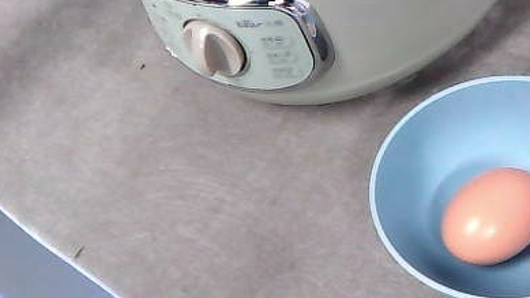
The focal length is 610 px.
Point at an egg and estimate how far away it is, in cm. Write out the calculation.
Location: (493, 214)
Opposite edges: (465, 183), (524, 249)
Apparent size = sqrt((524 - 465)**2 + (249 - 183)**2) = 89 px
Actual size ~ 4.4 cm
Depth = focal length * actual size / apparent size = 610 * 4.4 / 89 = 30.2 cm
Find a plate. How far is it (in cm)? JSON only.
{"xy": [410, 225], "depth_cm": 33.3}
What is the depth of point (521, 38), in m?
0.38
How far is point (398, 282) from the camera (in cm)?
34.9
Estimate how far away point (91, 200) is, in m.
0.45
